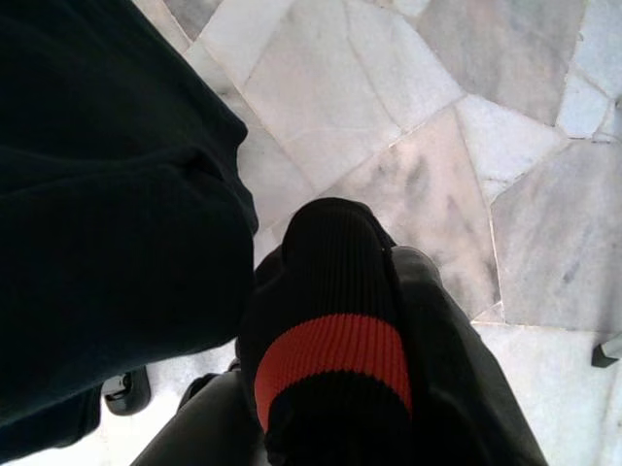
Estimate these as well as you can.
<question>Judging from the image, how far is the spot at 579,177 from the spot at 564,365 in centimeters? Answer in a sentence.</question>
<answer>A straight line from the spot at 579,177 to the spot at 564,365 would be 32.4 centimetres long.</answer>
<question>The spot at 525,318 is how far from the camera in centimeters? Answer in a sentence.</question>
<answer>From where the picture was taken, the spot at 525,318 is about 65.8 centimetres away.</answer>
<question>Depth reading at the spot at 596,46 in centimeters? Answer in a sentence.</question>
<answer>From the look of it, the spot at 596,46 is 70.8 centimetres from the camera.</answer>
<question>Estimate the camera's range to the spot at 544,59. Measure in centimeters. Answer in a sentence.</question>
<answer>The distance between the camera and the spot at 544,59 comes out to 70.3 centimetres.</answer>
